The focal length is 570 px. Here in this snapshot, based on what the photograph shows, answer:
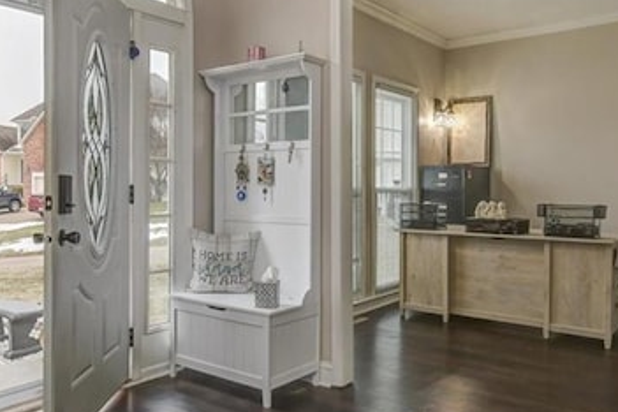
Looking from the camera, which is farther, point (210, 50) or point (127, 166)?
point (210, 50)

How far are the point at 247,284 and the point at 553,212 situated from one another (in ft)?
8.44

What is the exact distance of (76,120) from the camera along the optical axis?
8.09 ft

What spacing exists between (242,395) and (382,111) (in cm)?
363

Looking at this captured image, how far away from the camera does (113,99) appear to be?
298 centimetres

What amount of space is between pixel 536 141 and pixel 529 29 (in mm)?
1204

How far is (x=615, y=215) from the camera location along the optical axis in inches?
229

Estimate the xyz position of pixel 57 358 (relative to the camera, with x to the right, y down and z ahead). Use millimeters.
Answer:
(-1021, 618, 2309)

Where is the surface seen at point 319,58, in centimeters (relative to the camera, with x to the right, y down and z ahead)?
(6, -83, 326)

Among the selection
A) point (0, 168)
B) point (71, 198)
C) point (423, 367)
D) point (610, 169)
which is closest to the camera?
point (71, 198)

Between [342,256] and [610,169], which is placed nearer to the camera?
[342,256]

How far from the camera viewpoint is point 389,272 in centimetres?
601

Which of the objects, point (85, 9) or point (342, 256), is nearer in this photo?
point (85, 9)

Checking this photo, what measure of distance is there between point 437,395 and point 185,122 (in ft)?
7.17

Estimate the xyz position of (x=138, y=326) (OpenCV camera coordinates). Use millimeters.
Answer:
(-994, 703, 3323)

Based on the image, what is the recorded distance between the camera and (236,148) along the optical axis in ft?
11.9

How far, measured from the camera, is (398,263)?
575 cm

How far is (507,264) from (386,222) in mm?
1563

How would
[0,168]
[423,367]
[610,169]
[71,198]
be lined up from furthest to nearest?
[610,169], [423,367], [0,168], [71,198]

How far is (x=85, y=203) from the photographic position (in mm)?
2571

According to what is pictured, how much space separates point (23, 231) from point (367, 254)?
3.23 meters

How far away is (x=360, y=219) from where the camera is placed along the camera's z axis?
5.56 m

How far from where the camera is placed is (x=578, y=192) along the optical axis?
6.04m
